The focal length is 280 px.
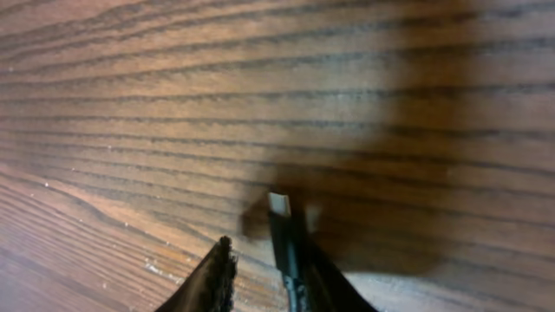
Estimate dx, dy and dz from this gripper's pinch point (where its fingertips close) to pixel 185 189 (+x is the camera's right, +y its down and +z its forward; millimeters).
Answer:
(-35, -21, 16)

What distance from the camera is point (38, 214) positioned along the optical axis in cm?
16.2

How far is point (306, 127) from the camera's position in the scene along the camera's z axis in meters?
0.084

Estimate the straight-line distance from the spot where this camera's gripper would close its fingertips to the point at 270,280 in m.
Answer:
0.022

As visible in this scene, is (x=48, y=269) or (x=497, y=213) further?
(x=48, y=269)

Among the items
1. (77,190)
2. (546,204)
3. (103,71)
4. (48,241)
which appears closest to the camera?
(546,204)

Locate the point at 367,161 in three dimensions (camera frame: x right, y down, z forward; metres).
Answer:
(0.026, 0.002, 0.080)

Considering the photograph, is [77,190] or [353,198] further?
[77,190]

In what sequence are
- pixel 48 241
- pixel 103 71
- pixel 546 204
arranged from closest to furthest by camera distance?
1. pixel 546 204
2. pixel 103 71
3. pixel 48 241

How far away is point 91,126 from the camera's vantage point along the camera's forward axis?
0.118 meters

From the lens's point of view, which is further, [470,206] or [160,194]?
[160,194]

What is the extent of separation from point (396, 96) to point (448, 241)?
0.044 metres

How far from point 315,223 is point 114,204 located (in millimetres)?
96

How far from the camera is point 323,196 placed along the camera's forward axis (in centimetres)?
8.9

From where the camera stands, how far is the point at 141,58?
97mm

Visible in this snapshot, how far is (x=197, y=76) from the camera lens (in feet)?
0.300

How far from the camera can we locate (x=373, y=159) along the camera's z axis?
3.13 inches

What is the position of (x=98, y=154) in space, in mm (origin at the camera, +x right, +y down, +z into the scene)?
(-78, 0, 123)

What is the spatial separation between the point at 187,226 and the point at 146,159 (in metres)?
0.033

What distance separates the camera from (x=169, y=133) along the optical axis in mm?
104

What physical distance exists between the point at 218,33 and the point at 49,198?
138 mm

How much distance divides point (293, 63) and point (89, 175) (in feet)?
0.365

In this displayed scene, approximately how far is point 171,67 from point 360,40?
61 millimetres

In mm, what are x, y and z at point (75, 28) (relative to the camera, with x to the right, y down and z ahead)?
(-74, -47, 103)

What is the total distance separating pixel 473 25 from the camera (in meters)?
0.061

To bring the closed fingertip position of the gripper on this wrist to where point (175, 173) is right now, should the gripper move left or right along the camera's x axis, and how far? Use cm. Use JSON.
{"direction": "left", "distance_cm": 3.8}

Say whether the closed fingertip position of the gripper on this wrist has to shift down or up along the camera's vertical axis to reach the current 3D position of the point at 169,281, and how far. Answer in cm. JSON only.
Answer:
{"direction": "down", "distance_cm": 2.7}
